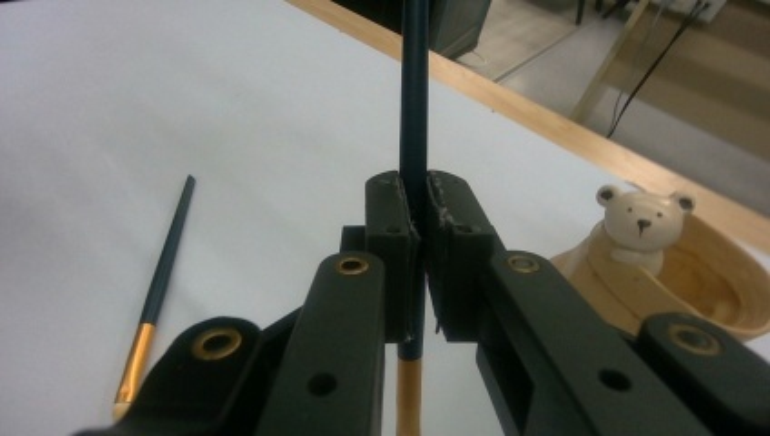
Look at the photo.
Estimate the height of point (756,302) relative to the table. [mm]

69 millimetres

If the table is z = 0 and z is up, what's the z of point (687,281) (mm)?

47 millimetres

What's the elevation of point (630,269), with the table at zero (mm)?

75 millimetres

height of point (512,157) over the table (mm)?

0 millimetres

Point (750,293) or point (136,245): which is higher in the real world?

point (750,293)

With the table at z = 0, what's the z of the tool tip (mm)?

110 millimetres

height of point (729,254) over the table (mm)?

72 millimetres

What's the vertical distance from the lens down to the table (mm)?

194 millimetres

